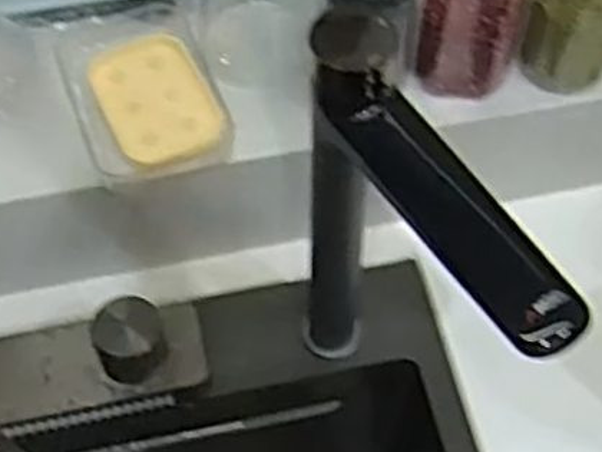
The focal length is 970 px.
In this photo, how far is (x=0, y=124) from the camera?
663 millimetres

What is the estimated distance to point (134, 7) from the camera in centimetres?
72.5

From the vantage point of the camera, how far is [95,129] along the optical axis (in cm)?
65.8

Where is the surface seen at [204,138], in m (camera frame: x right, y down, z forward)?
(-0.066, -0.059, 0.660)

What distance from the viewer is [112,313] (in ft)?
2.142

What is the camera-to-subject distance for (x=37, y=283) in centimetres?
73.6

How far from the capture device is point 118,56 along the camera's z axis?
701 millimetres

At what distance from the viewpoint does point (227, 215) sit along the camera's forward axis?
0.692 meters

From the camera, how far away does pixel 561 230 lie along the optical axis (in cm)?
76.8

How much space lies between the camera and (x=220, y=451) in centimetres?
87.1
